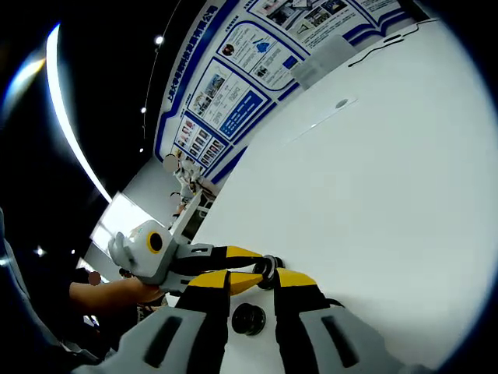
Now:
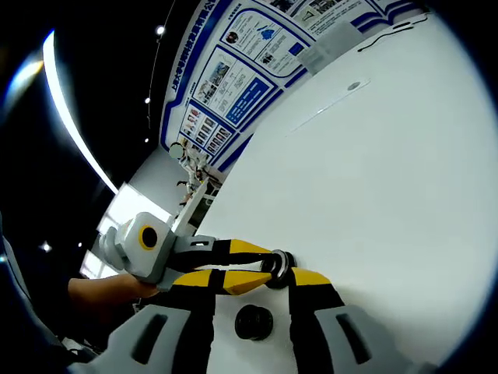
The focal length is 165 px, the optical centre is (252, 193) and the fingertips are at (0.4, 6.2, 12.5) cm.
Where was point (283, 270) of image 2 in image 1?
[272, 272]
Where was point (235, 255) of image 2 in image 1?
[231, 258]
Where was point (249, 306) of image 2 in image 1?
[244, 304]
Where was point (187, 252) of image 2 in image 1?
[189, 257]
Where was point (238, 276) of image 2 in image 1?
[237, 277]
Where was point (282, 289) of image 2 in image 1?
[270, 290]
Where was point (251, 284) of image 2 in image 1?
[246, 284]
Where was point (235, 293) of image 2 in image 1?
[232, 291]
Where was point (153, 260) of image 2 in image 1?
[158, 263]
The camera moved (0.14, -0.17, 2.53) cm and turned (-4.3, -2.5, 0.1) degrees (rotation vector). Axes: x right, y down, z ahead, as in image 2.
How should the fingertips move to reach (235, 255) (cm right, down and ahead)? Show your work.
Same point in image 1: (231, 258)
Lens distortion: too large to triangulate
Depth: about 16.9 cm
Right of the camera: about -1.8 cm
Down from the camera: about 6.7 cm
Offset = (right, down, depth) - fingertips = (-1.8, 6.7, 16.9) - (0.4, 6.2, 12.5) = (-2.2, 0.5, 4.4) cm
Would closing now pinch that exact spot? no
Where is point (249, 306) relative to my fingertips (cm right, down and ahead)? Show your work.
Same point in image 1: (244, 304)
Lens distortion: large, but it mostly cancels out here
Corrected for the turn = (244, 304) rotated by (4.3, 2.5, -0.1) degrees = (252, 287)
Disparity in y = 287 - 306 = -19 px
Pixels from centre = 287 - 193 = 94 px
Depth = (focal length * move down - pixels from centre * move ahead) / disparity = (165 * (-0.17) - 94 * 2.53) / (-19) = (-28.05 - 237.82) / (-19) = -265.87 / (-19) = 14.0 cm
Right of the camera: about -0.3 cm
Down from the camera: about 11.6 cm
Offset = (right, down, depth) - fingertips = (-0.3, 11.6, 14.0) - (0.4, 6.2, 12.5) = (-0.7, 5.4, 1.5) cm
Would closing now pinch that exact spot? no
